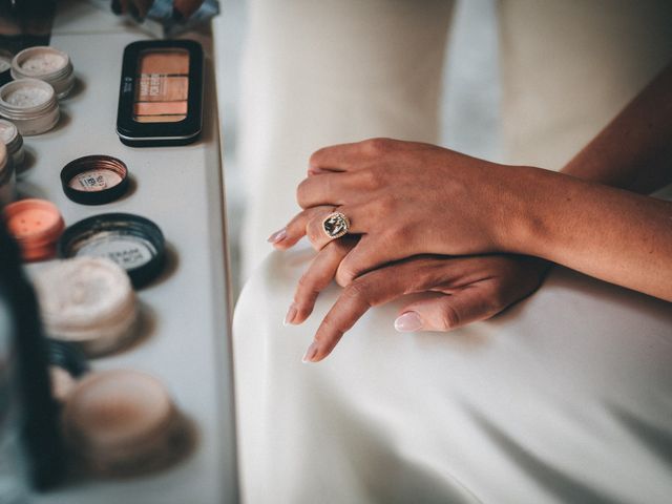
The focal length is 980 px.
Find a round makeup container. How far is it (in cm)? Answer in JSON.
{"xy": [123, 422], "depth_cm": 43.9}
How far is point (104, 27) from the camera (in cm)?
67.5
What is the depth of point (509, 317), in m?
0.58
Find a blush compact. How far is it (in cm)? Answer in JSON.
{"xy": [161, 93], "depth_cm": 61.7}
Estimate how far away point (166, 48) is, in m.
0.65
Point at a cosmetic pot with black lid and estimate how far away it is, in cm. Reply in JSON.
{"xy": [119, 244], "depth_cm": 52.8}
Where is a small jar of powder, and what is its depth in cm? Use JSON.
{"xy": [87, 303], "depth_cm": 47.0}
